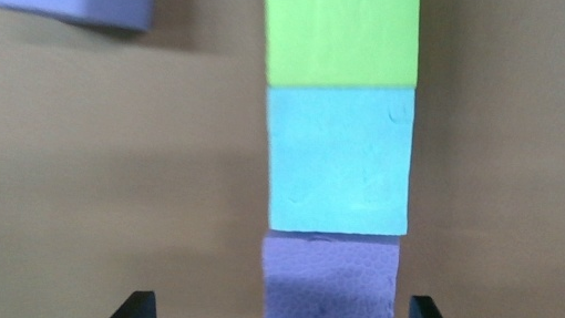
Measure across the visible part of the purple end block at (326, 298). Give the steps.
Actual size ≈ 5.6 cm
Edge pixels: (264, 296), (393, 301)
Apparent size = √((393 - 264)² + (301 - 296)²) = 129 px
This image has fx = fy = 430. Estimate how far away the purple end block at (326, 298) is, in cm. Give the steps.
Depth = focal length · actual size / apparent size = 430 · 5.6 / 129 = 18.7 cm
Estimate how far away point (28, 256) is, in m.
0.27
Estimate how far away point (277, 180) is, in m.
0.18
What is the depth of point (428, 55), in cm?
21.9
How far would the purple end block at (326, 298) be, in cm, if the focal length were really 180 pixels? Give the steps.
Depth = focal length · actual size / apparent size = 180 · 5.6 / 129 = 7.8 cm
